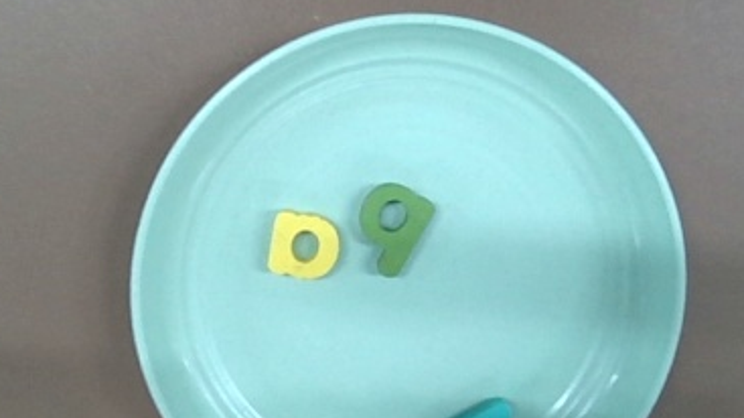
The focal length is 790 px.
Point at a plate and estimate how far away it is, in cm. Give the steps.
Position in the image: (536, 293)
Opposite edges: (132, 285), (684, 285)
Apparent span = 684 - 132 = 552 px
Real span ≈ 19.7 cm
Distance = focal length * real span / apparent span = 790 * 19.7 / 552 = 28.2 cm
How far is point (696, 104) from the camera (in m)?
0.301
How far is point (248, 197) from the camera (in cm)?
28.9
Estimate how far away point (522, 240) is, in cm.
29.9
